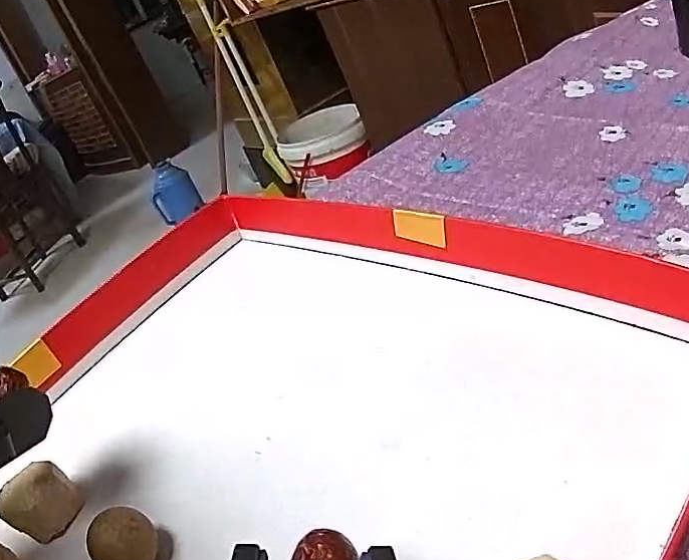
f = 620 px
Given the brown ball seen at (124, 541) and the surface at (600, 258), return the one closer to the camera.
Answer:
brown ball seen at (124, 541)
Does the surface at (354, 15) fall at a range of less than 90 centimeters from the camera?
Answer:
No.
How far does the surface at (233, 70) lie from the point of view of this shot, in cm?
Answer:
208.5
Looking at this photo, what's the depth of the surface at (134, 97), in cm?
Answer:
356.9
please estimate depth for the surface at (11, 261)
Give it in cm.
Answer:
303.7
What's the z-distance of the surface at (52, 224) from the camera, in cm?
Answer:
315.0
